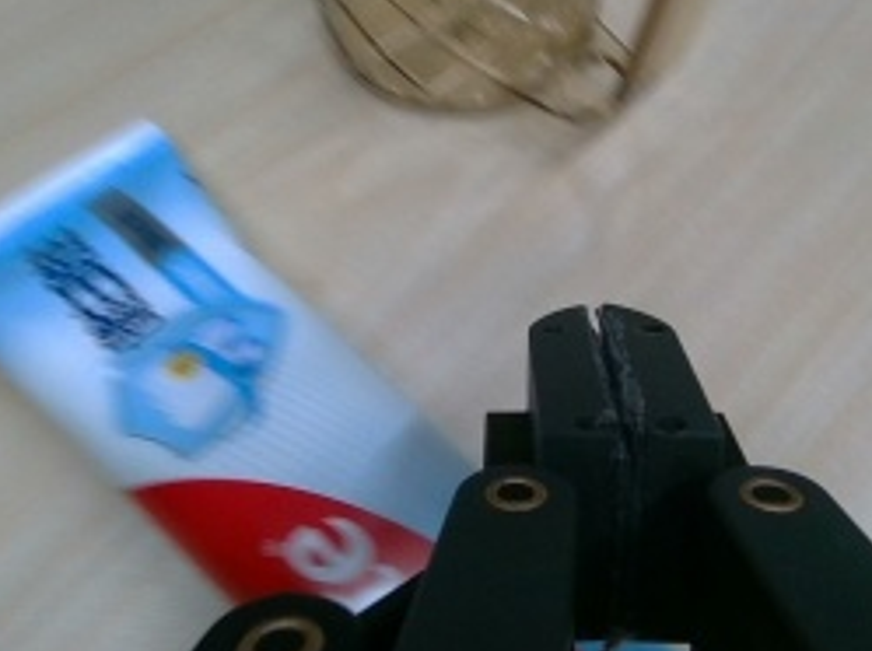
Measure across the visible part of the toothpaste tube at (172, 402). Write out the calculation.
Actual size ≈ 5.0 cm
Opposite edges: (105, 470), (288, 287)
Size in the image = √((288 - 105)² + (470 - 287)²) = 259 px
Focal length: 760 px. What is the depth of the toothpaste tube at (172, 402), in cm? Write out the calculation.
Depth = focal length · actual size / size in the image = 760 · 5.0 / 259 = 14.7 cm
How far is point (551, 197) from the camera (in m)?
0.18
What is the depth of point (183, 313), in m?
0.16
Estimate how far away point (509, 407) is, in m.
0.15
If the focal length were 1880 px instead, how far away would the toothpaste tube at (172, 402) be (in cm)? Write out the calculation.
Depth = focal length · actual size / size in the image = 1880 · 5.0 / 259 = 36.3 cm
